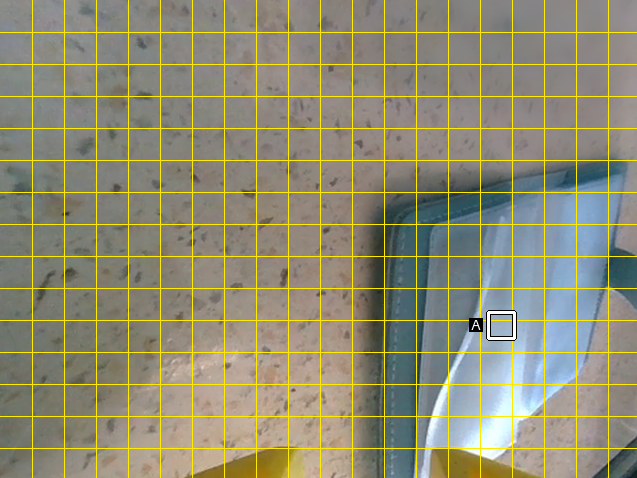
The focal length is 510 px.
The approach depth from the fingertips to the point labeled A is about 7.9 cm.
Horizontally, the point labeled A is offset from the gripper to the right.
